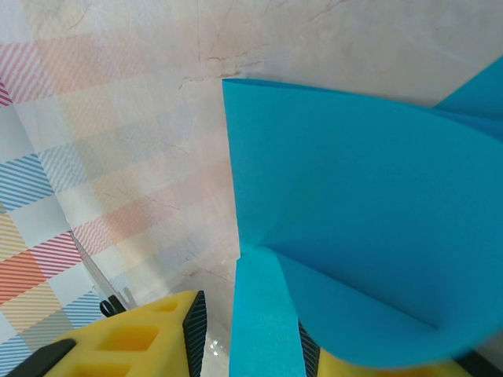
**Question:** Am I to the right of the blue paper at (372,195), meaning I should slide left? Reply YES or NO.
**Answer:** NO

